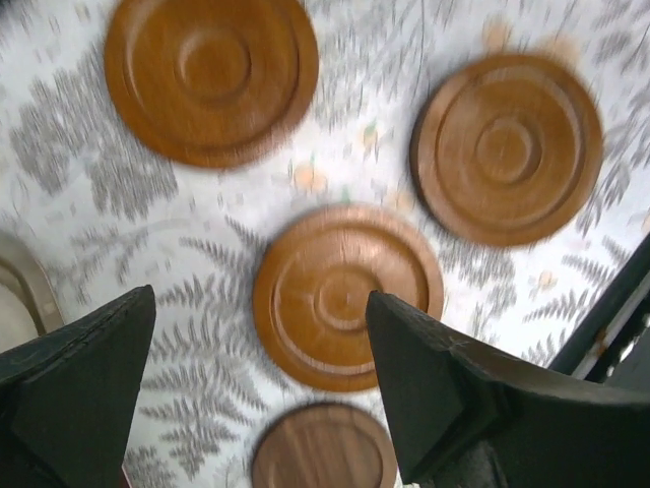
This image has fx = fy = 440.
To grasp the coaster at (508,131), the gripper must open about 10.8 cm.
From where the picture was taken, the coaster at (508,131) is about 24.4 cm away.
